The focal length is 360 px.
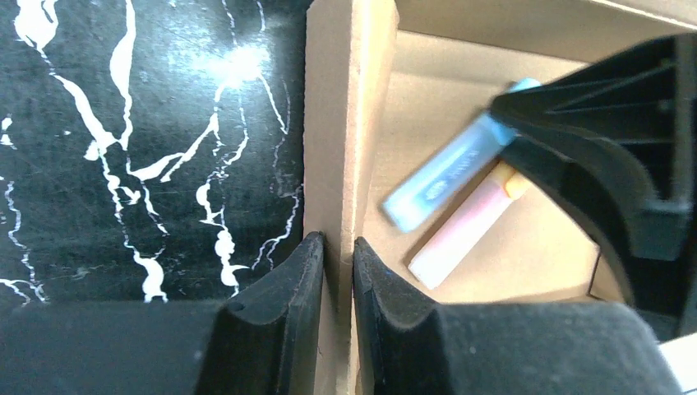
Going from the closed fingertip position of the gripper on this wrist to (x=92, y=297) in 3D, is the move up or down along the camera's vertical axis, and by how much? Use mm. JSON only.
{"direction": "down", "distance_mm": 24}

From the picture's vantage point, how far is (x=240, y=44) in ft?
0.501

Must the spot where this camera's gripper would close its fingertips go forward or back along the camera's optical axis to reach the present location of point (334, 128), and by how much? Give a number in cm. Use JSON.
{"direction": "back", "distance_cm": 2.1}

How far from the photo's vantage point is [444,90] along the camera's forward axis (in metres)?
0.195

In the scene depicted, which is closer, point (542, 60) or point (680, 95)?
point (680, 95)

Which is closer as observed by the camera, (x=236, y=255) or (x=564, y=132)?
(x=564, y=132)

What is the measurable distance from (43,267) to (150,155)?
0.062 m

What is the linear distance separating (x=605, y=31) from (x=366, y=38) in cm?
14.4

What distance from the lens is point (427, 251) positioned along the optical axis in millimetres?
207

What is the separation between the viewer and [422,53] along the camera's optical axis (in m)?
0.185

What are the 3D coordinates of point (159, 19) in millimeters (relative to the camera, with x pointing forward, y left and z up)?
(139, 72, 72)

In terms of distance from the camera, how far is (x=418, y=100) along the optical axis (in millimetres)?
190

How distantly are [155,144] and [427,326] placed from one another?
146mm

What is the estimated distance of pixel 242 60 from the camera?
0.506 ft

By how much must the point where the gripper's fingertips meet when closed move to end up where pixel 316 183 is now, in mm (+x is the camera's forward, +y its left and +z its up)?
(4, 9, 25)

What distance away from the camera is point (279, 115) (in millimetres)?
166

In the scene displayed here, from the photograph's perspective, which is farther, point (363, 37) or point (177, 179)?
point (177, 179)

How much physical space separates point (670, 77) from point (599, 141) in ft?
0.133

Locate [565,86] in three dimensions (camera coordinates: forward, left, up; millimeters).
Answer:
(170, -108, 55)

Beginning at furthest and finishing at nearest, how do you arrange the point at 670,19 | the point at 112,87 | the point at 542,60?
the point at 542,60, the point at 670,19, the point at 112,87

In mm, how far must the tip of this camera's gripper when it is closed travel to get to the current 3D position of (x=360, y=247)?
25

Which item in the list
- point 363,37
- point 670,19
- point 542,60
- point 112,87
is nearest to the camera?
point 363,37

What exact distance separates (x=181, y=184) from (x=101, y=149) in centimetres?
3.3

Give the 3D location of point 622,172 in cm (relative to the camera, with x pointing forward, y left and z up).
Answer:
(11.4, -9.1, 0.9)

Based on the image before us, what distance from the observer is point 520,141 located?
0.664 ft

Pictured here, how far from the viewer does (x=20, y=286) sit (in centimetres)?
14.1

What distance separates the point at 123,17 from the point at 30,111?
49 mm
